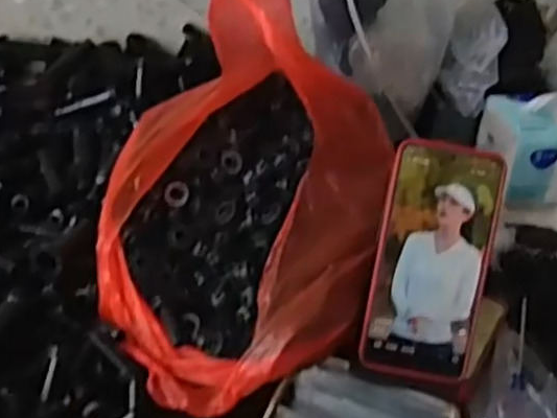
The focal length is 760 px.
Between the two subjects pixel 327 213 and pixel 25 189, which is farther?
pixel 25 189

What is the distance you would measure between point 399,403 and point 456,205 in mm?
155

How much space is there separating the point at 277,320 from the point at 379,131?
0.592 feet

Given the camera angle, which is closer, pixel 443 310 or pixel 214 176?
pixel 443 310

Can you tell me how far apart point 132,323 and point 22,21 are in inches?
15.45

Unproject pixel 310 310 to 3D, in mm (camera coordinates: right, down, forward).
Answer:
(22, 69, 516)

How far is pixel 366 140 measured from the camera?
0.59 metres

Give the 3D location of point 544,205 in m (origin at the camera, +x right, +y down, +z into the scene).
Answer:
(0.271, -0.004, 0.760)

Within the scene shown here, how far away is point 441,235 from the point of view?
52.9 cm

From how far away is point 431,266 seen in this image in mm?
529

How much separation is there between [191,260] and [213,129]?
0.11m

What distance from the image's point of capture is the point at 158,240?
1.834ft

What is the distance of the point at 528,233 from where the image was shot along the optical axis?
29.95 inches

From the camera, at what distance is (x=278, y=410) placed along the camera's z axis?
1.771 ft

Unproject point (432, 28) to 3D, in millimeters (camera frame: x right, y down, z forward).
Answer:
(152, -177, 752)

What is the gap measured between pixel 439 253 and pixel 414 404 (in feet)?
0.39

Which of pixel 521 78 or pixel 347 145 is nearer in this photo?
pixel 347 145

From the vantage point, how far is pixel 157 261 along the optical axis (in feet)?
1.82

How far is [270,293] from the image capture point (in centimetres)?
52.3

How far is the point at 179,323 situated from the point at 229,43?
21.3cm

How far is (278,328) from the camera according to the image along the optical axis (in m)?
0.51

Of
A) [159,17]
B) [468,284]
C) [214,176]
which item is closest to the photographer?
[468,284]

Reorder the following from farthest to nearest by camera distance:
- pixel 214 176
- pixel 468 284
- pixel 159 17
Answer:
pixel 159 17, pixel 214 176, pixel 468 284
